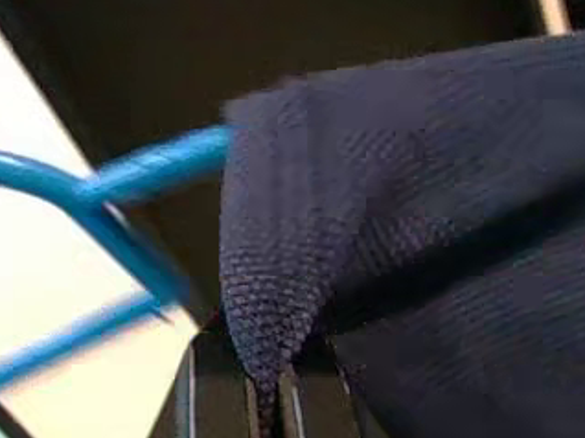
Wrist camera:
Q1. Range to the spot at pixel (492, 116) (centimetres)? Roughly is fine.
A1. 11 centimetres

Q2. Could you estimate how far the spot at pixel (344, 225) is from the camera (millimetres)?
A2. 93 millimetres

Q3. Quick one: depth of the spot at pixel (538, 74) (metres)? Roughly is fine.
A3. 0.11 metres

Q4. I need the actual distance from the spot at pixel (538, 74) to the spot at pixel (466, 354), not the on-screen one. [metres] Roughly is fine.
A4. 0.04 metres

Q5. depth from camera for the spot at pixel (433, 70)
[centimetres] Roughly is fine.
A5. 10 centimetres

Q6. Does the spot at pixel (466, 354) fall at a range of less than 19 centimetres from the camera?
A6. Yes

